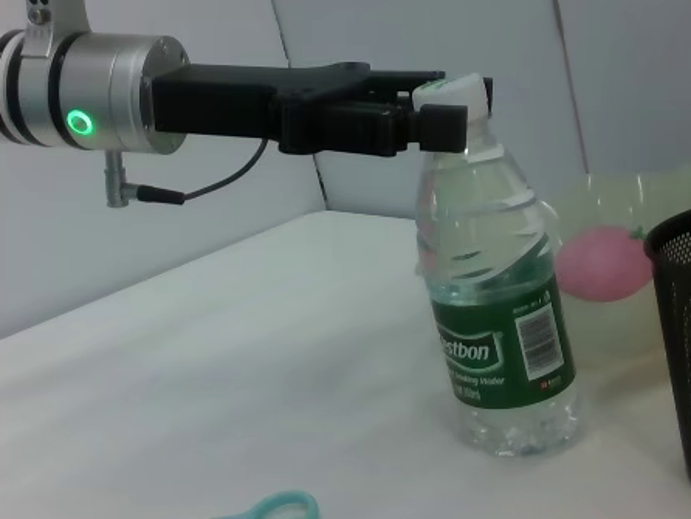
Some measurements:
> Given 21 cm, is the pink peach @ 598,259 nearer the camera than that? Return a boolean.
False
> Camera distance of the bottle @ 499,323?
43.2 cm
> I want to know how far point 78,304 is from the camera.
93.1 cm
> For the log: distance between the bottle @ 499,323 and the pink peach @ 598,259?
11.8 cm
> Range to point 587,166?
71.4 cm
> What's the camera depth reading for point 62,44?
45.5 cm
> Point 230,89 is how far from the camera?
42.7 cm
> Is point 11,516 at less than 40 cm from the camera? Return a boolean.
False
